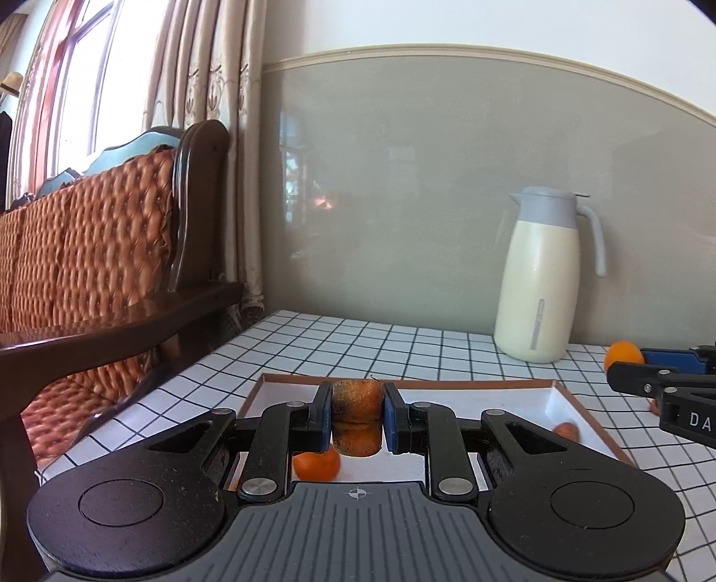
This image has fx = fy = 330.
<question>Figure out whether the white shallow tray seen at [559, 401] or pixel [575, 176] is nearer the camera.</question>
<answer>Pretty sure it's the white shallow tray seen at [559, 401].</answer>
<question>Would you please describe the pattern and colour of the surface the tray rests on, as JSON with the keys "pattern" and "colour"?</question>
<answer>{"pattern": "grid of dark lines", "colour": "white"}</answer>
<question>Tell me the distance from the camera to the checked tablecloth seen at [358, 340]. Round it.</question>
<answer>I'd estimate 56 centimetres.</answer>
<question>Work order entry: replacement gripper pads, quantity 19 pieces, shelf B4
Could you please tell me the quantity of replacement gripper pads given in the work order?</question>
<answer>19 pieces</answer>
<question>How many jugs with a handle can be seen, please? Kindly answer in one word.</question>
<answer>One</answer>
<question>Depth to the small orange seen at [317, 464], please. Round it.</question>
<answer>I'd say 24 centimetres.</answer>
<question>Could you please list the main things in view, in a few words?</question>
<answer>Gripper, tray, orange fruits, jug, seat, curtain, window</answer>
